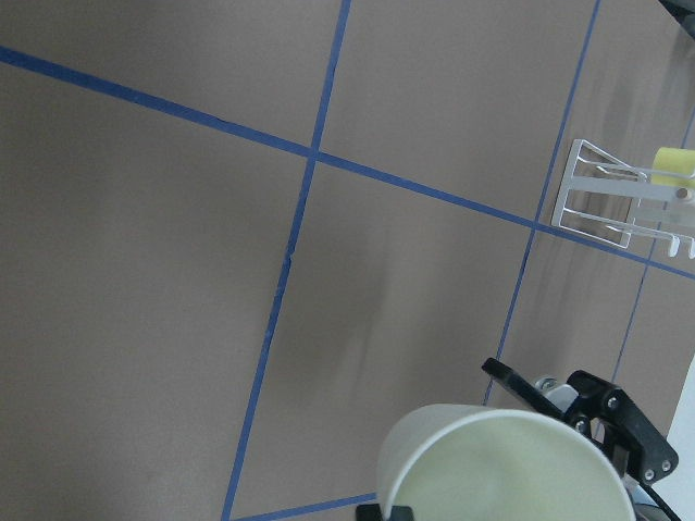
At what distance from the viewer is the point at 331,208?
524mm

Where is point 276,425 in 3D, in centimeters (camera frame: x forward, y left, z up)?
(54.2, 7.6, -17.7)

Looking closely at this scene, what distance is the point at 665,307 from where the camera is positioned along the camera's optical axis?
1.07 m

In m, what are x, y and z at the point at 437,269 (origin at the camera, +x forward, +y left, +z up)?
(0.637, -0.114, -0.011)

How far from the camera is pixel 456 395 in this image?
2.345 feet

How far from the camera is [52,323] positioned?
1.296 feet

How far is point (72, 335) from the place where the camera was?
1.329ft

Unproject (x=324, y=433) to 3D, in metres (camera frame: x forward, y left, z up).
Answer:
(0.584, 0.026, -0.200)

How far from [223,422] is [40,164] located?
0.28 metres

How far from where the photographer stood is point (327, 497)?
0.61 meters

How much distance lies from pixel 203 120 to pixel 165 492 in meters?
0.35

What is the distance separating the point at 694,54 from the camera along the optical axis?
91.0 cm

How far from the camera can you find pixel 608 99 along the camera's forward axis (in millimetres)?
777

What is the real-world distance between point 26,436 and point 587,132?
791 millimetres

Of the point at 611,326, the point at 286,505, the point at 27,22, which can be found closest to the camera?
the point at 27,22

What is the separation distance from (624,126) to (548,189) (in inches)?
8.35

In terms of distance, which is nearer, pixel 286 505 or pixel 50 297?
pixel 50 297

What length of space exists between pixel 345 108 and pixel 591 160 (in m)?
0.47

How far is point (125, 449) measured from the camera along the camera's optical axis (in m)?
0.45

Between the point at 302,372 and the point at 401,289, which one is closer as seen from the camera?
the point at 302,372

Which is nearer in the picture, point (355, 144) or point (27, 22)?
point (27, 22)

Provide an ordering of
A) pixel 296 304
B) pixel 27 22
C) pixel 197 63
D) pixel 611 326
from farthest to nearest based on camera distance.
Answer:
pixel 611 326 > pixel 296 304 > pixel 197 63 > pixel 27 22

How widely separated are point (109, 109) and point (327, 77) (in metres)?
0.20
